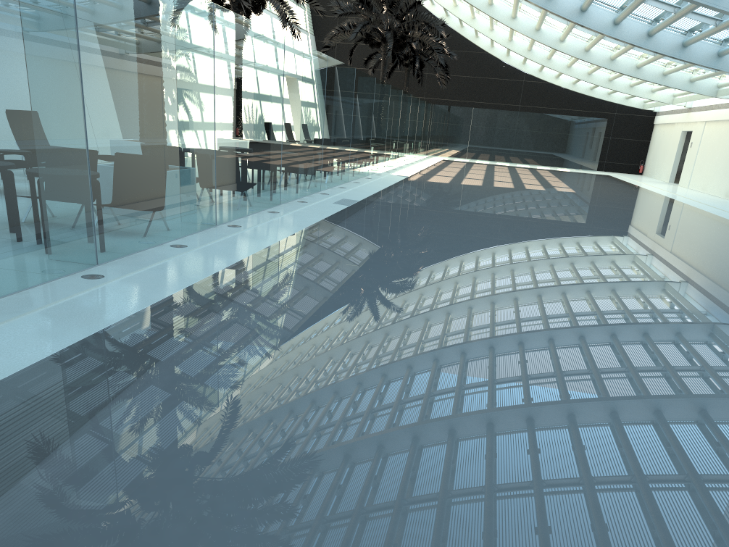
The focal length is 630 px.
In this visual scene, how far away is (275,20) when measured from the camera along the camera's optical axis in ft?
105

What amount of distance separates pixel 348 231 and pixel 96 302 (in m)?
5.06

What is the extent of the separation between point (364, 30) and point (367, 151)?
28.6ft

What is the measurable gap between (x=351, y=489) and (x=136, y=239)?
16.3 ft

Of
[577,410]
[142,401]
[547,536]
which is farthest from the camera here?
[577,410]

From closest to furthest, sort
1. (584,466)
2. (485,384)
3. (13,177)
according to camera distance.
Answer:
1. (584,466)
2. (485,384)
3. (13,177)

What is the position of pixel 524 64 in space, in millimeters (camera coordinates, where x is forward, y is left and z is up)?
(36325, -8514, 10922)

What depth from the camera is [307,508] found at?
8.35 feet

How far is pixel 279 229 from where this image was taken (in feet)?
30.6

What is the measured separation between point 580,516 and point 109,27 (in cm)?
584

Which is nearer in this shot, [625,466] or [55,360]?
[625,466]

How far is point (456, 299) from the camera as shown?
6251 mm

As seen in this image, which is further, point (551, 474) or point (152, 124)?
point (152, 124)

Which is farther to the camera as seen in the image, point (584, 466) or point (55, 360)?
point (55, 360)

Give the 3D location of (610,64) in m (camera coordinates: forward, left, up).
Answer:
(24.39, -8.80, 7.31)

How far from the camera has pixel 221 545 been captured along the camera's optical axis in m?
2.26

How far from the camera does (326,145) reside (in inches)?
570

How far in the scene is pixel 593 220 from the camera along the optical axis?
13781 mm

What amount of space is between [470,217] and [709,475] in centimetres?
965

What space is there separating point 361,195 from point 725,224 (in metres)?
8.62

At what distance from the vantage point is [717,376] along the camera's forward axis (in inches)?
182

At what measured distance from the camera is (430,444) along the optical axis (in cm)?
321

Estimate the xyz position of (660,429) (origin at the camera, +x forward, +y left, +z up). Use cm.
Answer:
(362, -175, -91)
